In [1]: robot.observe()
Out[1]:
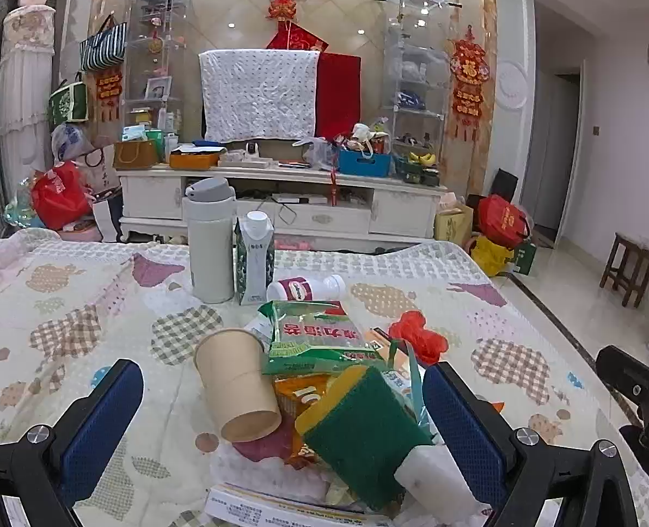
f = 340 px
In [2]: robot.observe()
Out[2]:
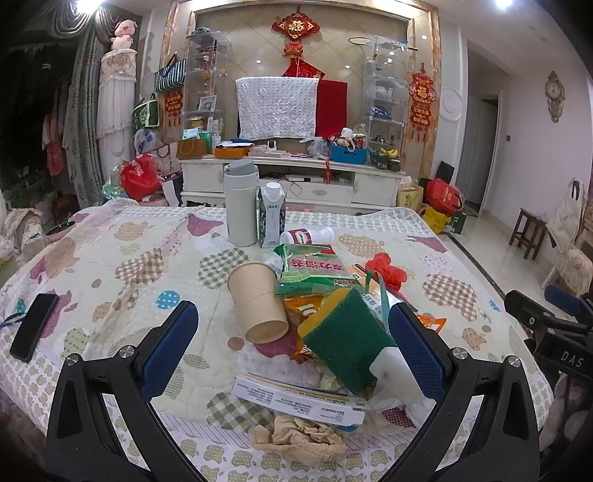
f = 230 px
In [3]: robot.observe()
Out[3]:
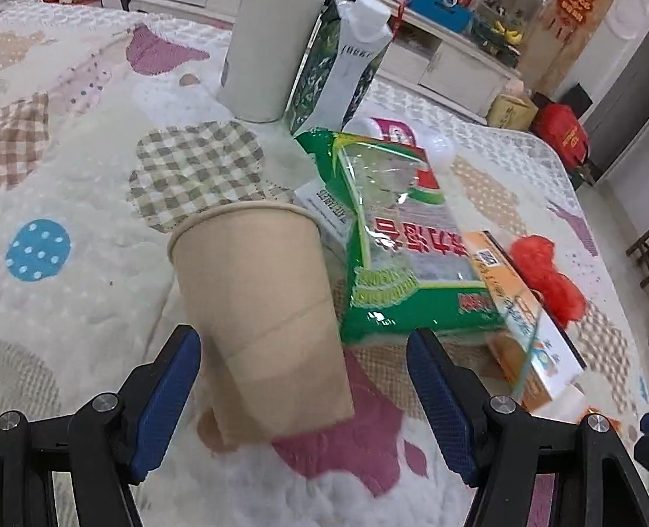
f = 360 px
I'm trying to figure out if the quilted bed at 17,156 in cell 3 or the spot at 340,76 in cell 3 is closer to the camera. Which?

The quilted bed at 17,156 in cell 3, it seems.

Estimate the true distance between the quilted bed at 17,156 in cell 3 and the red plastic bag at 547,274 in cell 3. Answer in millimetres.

roughly 388 mm

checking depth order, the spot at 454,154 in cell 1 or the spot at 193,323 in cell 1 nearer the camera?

The spot at 193,323 in cell 1 is nearer the lens.

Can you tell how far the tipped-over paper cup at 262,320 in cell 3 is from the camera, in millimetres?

It's about 122 mm away.

